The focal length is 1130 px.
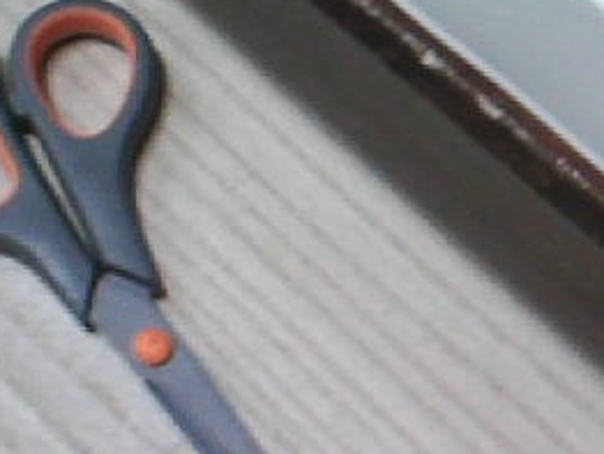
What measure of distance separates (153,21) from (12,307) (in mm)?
102

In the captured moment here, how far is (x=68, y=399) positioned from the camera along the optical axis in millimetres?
279

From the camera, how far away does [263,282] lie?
303 mm

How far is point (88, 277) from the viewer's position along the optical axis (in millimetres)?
290

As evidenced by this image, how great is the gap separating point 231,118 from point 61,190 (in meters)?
0.054

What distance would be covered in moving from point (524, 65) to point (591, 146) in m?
0.019

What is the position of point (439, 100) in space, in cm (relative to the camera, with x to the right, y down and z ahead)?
(2.7, -2.5, 22.8)

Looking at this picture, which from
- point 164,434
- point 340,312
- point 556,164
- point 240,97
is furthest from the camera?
point 240,97

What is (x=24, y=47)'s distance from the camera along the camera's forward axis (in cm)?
32.3

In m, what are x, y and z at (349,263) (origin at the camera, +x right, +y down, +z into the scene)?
(0.013, 0.010, 0.306)

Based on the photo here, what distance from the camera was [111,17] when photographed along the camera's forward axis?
330mm

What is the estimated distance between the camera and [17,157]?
1.001 feet

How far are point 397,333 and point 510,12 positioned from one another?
4.43 inches

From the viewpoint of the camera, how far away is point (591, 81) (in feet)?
0.662

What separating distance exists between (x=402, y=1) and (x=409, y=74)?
14mm

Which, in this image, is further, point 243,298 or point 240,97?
point 240,97

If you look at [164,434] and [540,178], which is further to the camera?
[164,434]

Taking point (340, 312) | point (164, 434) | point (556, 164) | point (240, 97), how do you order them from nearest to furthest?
point (556, 164)
point (164, 434)
point (340, 312)
point (240, 97)

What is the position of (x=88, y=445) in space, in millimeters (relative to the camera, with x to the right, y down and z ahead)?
(-52, 53, 273)

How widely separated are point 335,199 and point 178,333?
5.9 centimetres

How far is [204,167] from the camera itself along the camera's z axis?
320 mm

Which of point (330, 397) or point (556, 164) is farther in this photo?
point (330, 397)

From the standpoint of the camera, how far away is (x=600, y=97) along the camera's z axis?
0.665 ft
